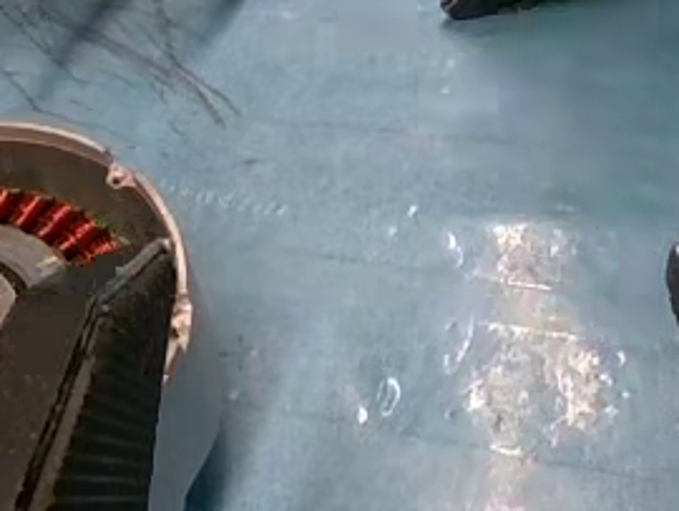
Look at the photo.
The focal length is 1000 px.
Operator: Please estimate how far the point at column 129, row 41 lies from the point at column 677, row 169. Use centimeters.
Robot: 13.5 cm
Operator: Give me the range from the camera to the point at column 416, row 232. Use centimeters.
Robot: 18.9 cm
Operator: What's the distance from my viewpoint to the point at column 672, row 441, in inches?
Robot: 6.1 in
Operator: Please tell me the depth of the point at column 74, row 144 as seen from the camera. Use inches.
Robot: 6.4 in
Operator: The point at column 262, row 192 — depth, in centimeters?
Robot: 20.2 cm
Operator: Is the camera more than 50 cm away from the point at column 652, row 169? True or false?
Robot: false
